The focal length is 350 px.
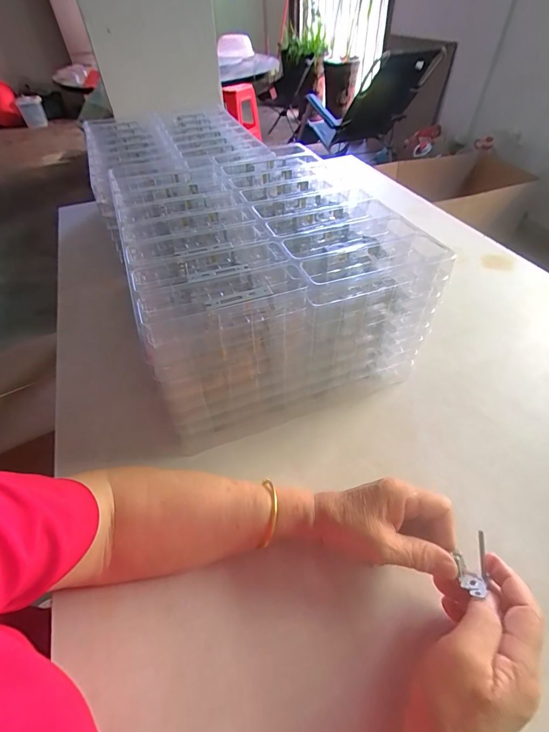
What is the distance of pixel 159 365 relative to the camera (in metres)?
0.347

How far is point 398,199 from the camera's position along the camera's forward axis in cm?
95.7

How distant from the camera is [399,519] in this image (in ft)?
1.042

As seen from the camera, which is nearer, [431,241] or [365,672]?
[365,672]

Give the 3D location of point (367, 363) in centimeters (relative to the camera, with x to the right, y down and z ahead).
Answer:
(12.9, -0.4, 48.6)

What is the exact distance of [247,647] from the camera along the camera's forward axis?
32.2 cm

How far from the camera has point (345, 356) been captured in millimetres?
460

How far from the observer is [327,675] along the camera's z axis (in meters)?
0.305

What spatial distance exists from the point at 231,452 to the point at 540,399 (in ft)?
1.439

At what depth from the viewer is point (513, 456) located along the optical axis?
17.33 inches

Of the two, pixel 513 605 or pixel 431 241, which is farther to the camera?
pixel 431 241

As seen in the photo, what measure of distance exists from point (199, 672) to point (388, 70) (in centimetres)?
256.1

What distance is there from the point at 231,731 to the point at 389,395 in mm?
395

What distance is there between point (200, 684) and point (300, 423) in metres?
0.284

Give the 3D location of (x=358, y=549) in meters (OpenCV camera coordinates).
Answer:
(0.074, 0.162, 0.310)

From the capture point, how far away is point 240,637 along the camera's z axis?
1.072 ft

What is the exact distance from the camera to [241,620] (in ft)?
1.099

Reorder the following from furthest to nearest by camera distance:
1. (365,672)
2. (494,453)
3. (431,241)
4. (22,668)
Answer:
(494,453) → (431,241) → (365,672) → (22,668)

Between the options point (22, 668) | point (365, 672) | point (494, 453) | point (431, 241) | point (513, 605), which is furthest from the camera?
point (494, 453)

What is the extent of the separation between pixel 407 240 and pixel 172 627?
0.484 meters

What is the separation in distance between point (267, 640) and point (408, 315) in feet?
1.249

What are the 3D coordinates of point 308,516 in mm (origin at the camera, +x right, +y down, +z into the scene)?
(33, 144, 336)

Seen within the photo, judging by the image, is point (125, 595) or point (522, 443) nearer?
point (125, 595)
